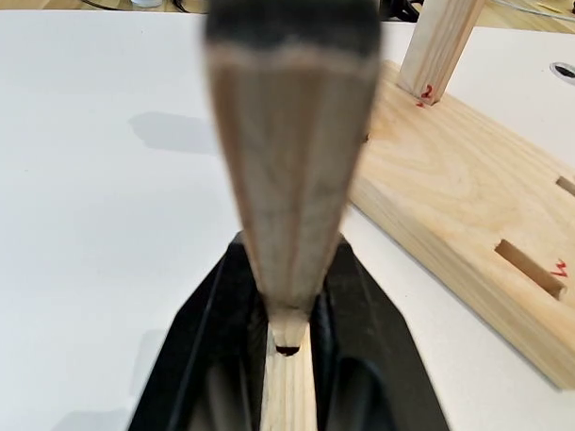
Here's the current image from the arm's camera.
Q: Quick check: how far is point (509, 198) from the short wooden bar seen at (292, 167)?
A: 19.6 cm
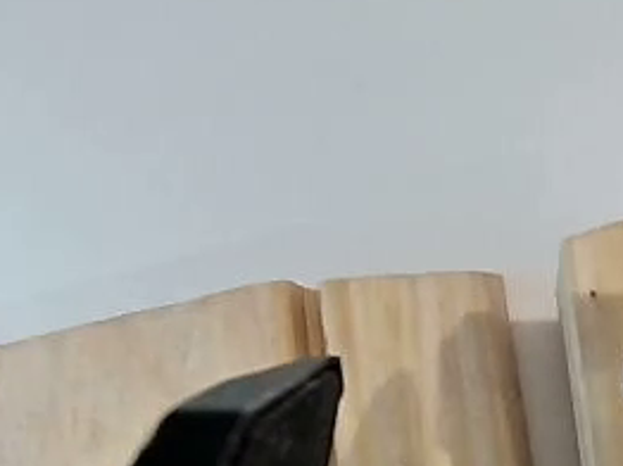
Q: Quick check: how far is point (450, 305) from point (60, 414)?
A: 8.9 cm
